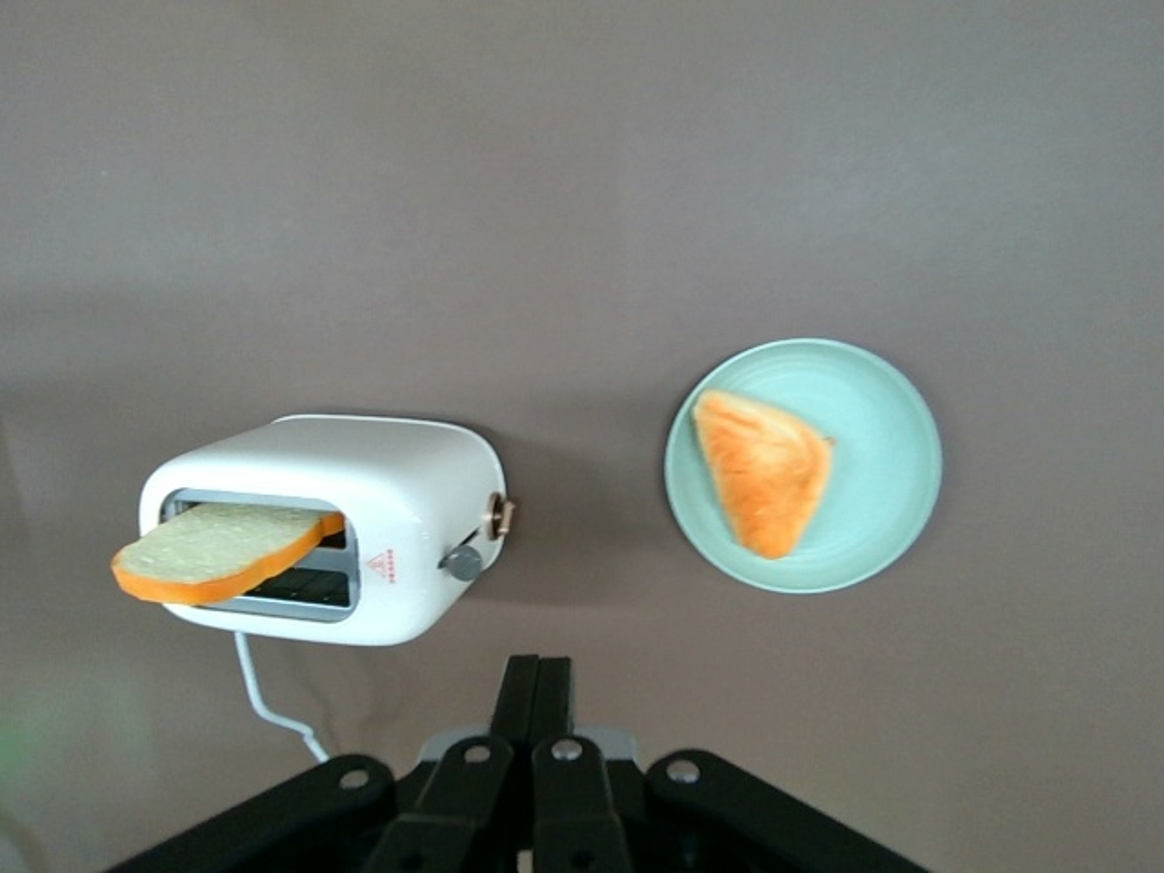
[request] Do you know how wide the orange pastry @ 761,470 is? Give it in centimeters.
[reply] 10.2
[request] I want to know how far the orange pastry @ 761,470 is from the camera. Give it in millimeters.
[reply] 520
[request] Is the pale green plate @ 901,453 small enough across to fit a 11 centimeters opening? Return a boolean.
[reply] false
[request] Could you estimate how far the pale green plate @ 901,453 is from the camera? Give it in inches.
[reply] 20.8
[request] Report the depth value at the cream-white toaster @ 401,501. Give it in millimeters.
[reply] 447
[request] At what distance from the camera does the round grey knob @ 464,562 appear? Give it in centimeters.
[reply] 46.5
